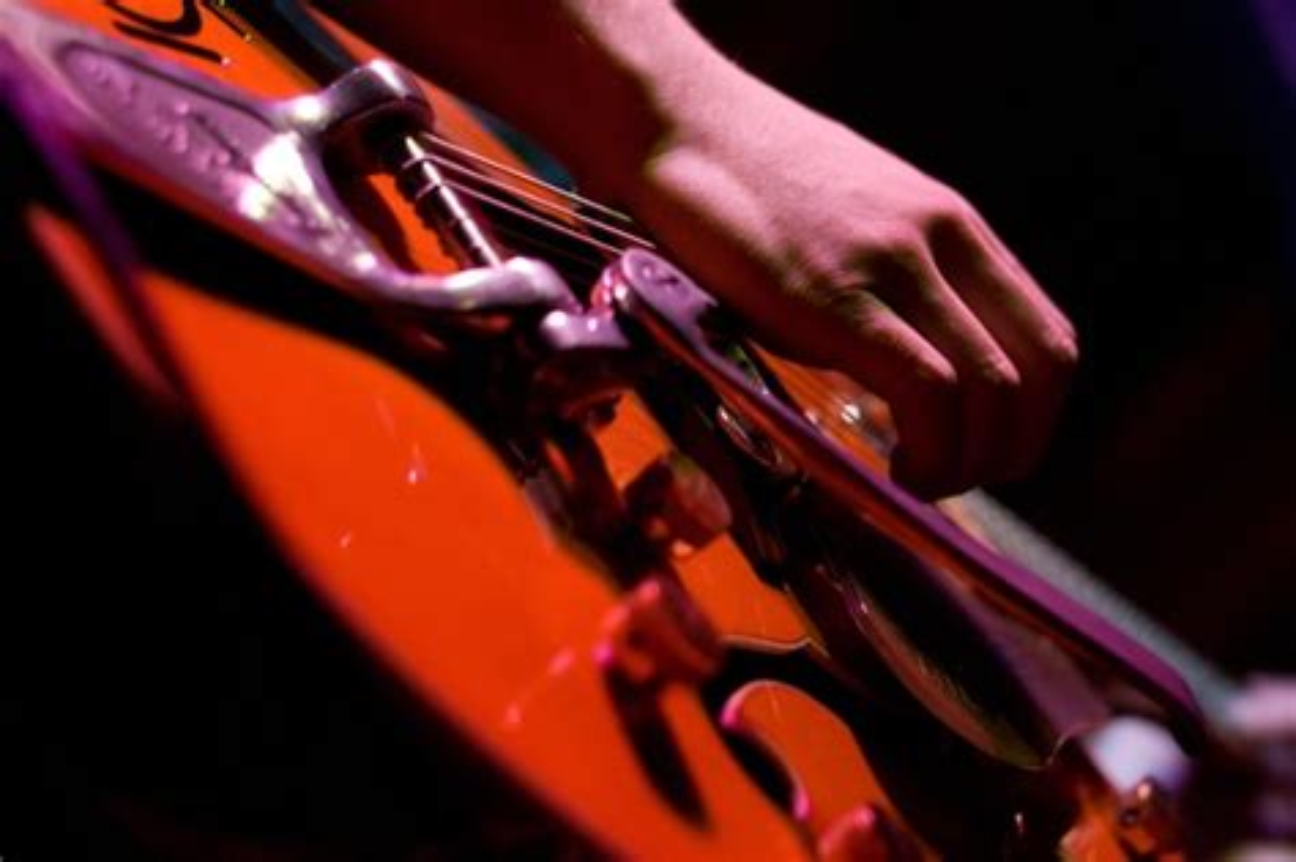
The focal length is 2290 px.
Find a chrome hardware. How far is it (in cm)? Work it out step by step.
Position in the image: (873, 496)
Edge pixels: (605, 277), (1201, 732)
Apparent size = √((1201 − 605)² + (732 − 277)²) = 750 px
Real size ≈ 16.0 cm
Distance = focal length × real size ÷ apparent size = 2290 × 16.0 ÷ 750 = 48.9 cm
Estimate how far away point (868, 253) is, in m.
0.57
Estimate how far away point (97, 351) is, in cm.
38.9
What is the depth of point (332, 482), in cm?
40.3
